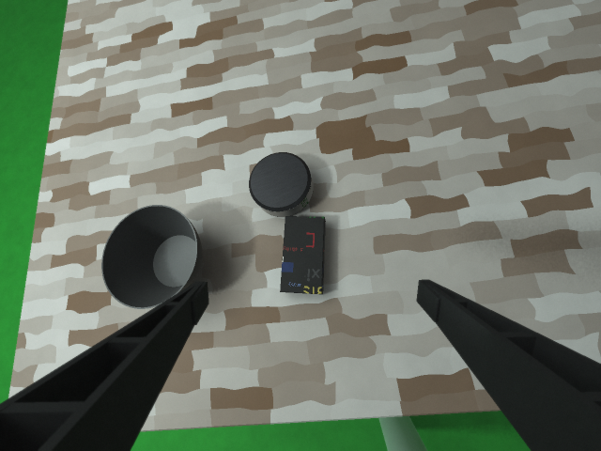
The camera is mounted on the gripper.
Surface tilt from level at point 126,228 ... 74 degrees
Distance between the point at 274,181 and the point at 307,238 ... 86 mm
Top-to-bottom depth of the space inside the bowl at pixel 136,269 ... 59 mm
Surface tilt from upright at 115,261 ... 18 degrees
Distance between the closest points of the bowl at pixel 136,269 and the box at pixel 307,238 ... 101 mm
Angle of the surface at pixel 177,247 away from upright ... 90 degrees
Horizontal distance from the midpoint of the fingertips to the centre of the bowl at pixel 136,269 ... 224 mm
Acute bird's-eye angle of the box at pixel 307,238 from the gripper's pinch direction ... 86 degrees
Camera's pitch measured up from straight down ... 17 degrees
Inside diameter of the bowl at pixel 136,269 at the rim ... 124 mm
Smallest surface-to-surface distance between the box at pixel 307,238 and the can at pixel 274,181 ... 4 mm
